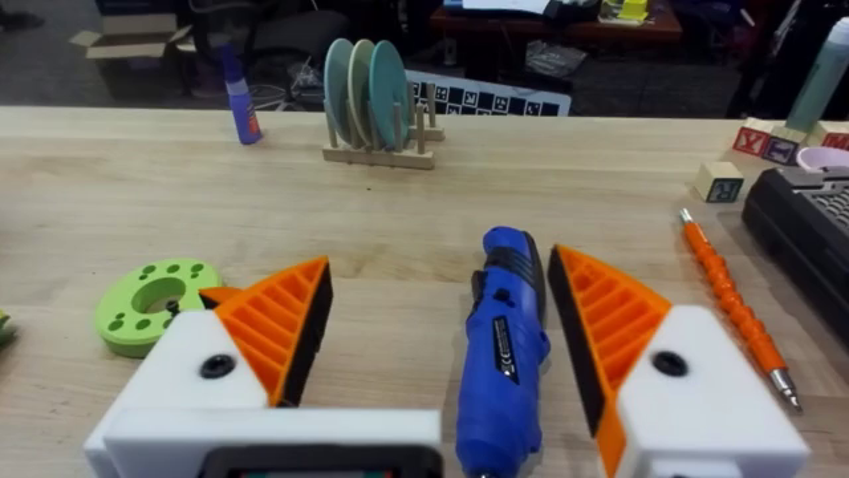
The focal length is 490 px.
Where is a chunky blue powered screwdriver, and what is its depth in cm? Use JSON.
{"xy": [499, 436], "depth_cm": 25.7}
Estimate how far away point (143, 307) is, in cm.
37.7
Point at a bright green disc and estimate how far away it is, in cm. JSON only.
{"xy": [130, 314], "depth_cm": 35.4}
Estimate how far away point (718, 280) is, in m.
0.386
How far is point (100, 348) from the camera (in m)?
0.354
